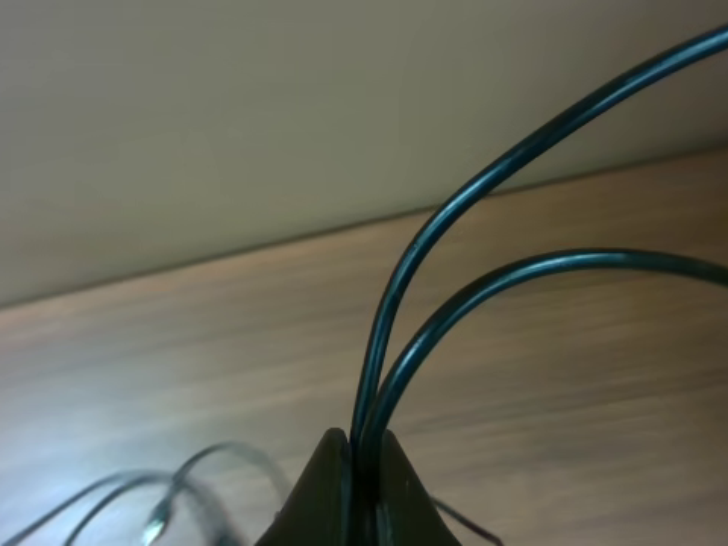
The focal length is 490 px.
I'm trying to figure out if pixel 23,158 or pixel 53,260 is closer to the camera. Which?
=> Pixel 23,158 is the nearer one.
Could you work out the distance between pixel 23,158 and pixel 53,260, in cm?
=> Roughly 16.3 centimetres.
the camera and pixel 305,28 more than 60 centimetres apart? Yes or no?
=> No.
